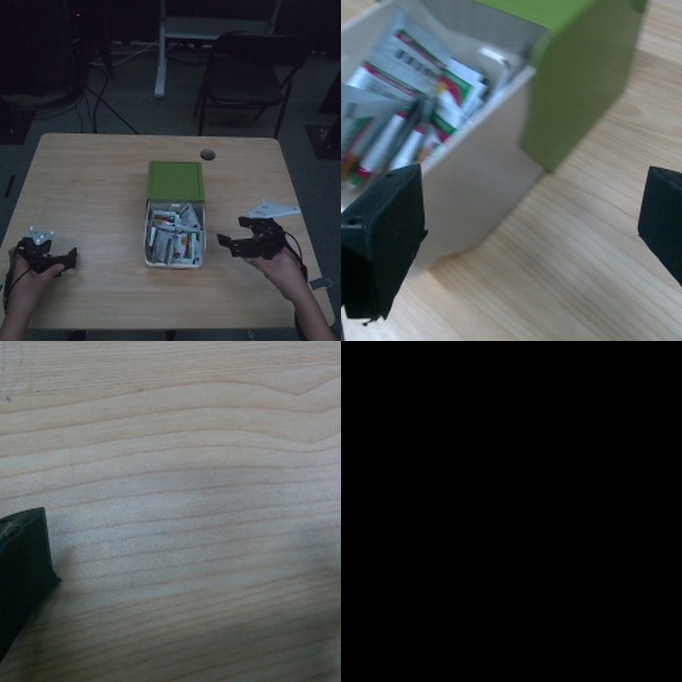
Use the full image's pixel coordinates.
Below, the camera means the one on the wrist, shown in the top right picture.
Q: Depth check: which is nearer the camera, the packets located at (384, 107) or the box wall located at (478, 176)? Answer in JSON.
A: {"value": "box wall"}
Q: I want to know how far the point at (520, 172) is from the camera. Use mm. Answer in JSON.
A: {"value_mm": 214}
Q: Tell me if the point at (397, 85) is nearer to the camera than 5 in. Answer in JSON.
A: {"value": false}
